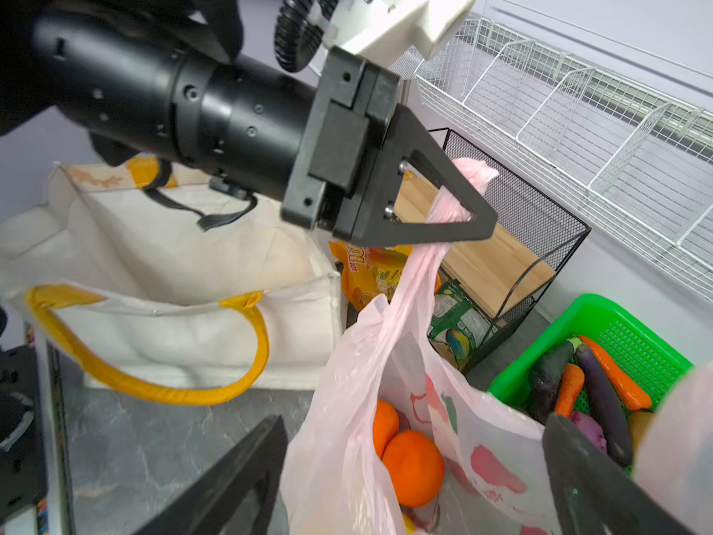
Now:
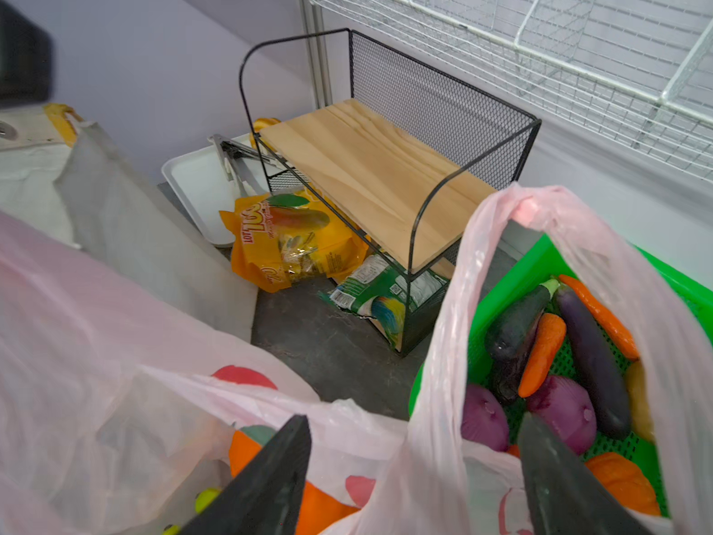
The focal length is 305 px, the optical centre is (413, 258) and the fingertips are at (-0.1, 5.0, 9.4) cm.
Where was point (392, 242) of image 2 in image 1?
[481, 294]
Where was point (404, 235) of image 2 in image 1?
[492, 292]
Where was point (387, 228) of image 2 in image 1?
[477, 283]
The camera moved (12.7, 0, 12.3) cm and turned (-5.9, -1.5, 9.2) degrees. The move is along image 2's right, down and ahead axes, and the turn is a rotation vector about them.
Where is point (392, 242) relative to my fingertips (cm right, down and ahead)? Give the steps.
In image 1: (481, 294)
Lens distortion: small
Without the rotation = (481, 294) rotated by (5.9, 1.5, -9.2) degrees = (491, 251)
Disparity in x = 491 - 392 = 99 px
Pixels from centre = 491 - 413 = 78 px
Depth = (focal length * move right - pixels from centre * move ahead) / disparity = (305 * 12.7 - 78 * 12.3) / 99 = (3873.5 - 959.4) / 99 = 2914.1 / 99 = 29.4 cm
Right of the camera = (x - centre x) * depth / focal length = (392 - 413) * 29.4 / 305 = -2.0 cm
Down from the camera = (y - centre y) * depth / focal length = (242 - 258) * 29.4 / 305 = -1.5 cm
From the fingertips = (right, down, depth) - fingertips = (-2.0, -1.5, 29.4) - (-0.1, 5.0, 9.4) = (-1.9, -6.5, 20.0) cm
Between the fingers? no
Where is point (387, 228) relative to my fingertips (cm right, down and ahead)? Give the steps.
In image 1: (477, 283)
Lens distortion: small
Without the rotation = (477, 283) rotated by (5.9, 1.5, -9.2) degrees = (486, 240)
Disparity in x = 486 - 387 = 99 px
Pixels from centre = 486 - 413 = 73 px
Depth = (focal length * move right - pixels from centre * move ahead) / disparity = (305 * 12.7 - 73 * 12.3) / 99 = (3873.5 - 897.9) / 99 = 2975.6 / 99 = 30.1 cm
Right of the camera ≈ -2.6 cm
Down from the camera ≈ -2.8 cm
From the fingertips = (right, down, depth) - fingertips = (-2.6, -2.8, 30.1) - (-0.1, 5.0, 9.4) = (-2.5, -7.8, 20.7) cm
Between the fingers? no
